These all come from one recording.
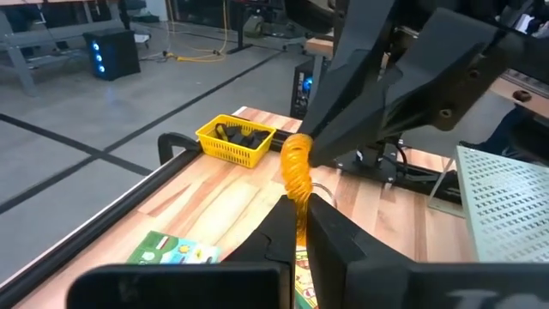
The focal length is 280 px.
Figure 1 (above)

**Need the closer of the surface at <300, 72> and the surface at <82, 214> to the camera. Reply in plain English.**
In the comparison between the surface at <300, 72> and the surface at <82, 214>, the closer to the camera is the surface at <82, 214>.

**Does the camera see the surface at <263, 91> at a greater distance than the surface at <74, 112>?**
Yes

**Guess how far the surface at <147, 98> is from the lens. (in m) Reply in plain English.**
The surface at <147, 98> lies at roughly 2.85 meters from the camera.

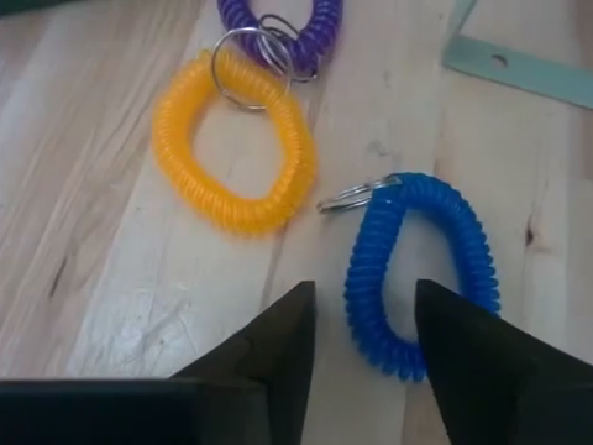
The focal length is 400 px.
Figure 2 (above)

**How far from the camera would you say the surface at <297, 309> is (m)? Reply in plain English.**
The camera is separated from the surface at <297, 309> by 0.09 meters.

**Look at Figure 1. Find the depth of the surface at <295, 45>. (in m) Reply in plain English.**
The surface at <295, 45> is at a depth of 4.71 meters.

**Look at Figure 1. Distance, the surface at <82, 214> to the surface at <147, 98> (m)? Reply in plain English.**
The straight-line distance between the surface at <82, 214> and the surface at <147, 98> is 1.62 meters.

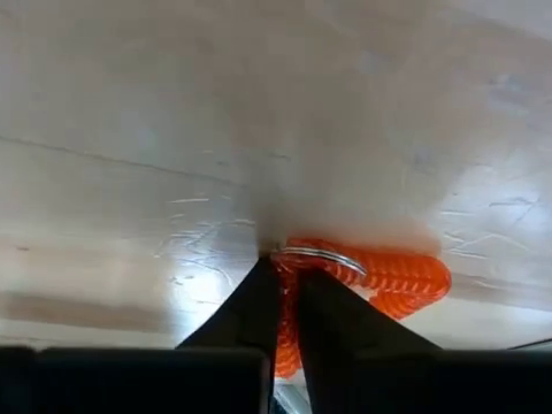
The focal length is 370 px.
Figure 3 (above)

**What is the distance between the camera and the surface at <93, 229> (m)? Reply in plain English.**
The photo places the surface at <93, 229> at a depth of 0.08 meters.

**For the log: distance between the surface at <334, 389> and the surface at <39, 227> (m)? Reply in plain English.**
The distance of the surface at <334, 389> from the surface at <39, 227> is about 0.07 meters.

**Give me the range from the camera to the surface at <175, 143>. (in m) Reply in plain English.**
The distance between the lens and the surface at <175, 143> is 0.06 meters.

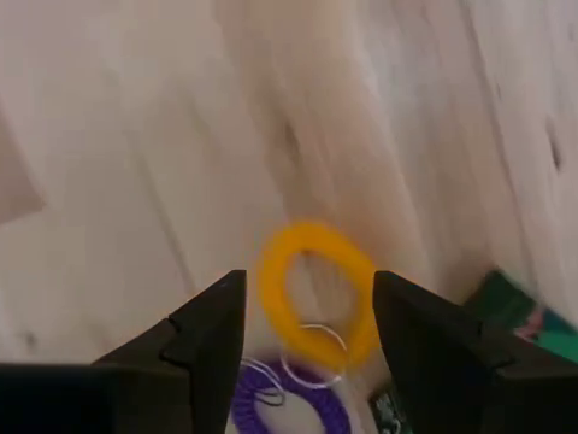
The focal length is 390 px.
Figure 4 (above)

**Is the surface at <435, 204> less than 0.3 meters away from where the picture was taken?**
Yes

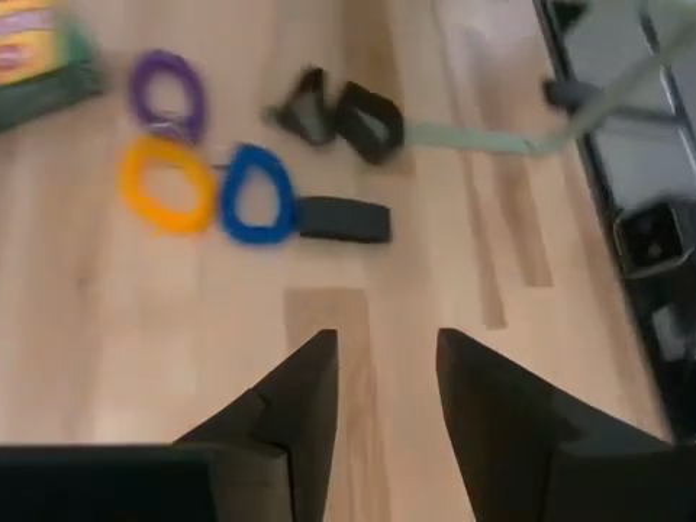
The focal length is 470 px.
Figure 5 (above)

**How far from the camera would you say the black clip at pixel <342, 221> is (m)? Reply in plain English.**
The camera is separated from the black clip at pixel <342, 221> by 0.26 meters.

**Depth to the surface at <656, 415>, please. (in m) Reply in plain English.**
The surface at <656, 415> lies at roughly 0.29 meters from the camera.

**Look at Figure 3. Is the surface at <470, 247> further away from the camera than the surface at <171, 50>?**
Yes

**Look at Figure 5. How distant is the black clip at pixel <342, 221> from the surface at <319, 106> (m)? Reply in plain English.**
The estimated distance from the black clip at pixel <342, 221> to the surface at <319, 106> is 0.07 meters.

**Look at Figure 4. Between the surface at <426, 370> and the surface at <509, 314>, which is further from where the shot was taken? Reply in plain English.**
Of the surface at <509, 314> and the surface at <426, 370>, the more remote from the camera is the surface at <509, 314>.

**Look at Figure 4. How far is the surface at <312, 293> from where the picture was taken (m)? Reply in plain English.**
The camera sees the surface at <312, 293> at a depth of 0.15 meters.

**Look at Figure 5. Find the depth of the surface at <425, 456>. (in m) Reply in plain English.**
The range from the camera to the surface at <425, 456> is 0.24 meters.

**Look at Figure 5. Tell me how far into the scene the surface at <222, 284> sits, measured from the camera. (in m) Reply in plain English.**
The photo places the surface at <222, 284> at a depth of 0.24 meters.

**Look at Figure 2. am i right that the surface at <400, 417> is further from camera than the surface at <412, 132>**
No

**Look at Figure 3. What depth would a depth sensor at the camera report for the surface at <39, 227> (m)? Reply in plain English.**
Along the camera's viewing axis, the surface at <39, 227> is 0.08 meters out.

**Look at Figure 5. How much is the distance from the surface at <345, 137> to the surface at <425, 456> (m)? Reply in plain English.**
Straight-line distance, the surface at <345, 137> to the surface at <425, 456>: 0.19 meters.

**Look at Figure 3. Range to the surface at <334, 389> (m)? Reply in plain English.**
From the lens, the surface at <334, 389> is about 0.07 meters away.

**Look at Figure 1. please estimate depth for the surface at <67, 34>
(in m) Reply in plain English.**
From where the picture was taken, the surface at <67, 34> is about 3.00 meters away.

